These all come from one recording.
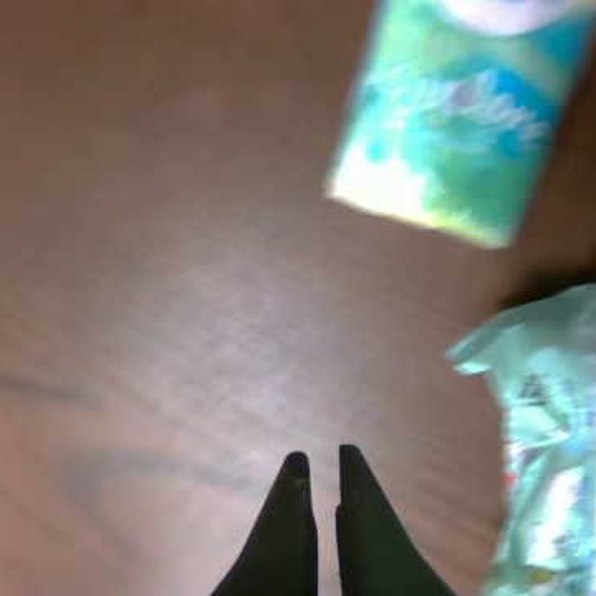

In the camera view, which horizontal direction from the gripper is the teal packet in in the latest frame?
right
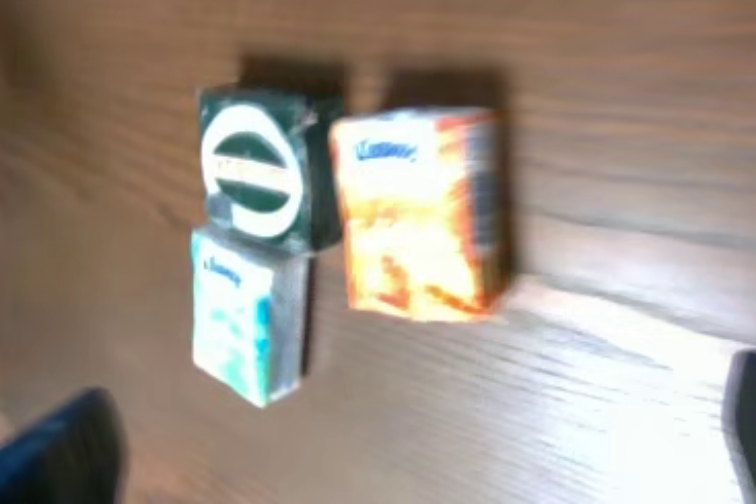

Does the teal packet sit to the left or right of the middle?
left
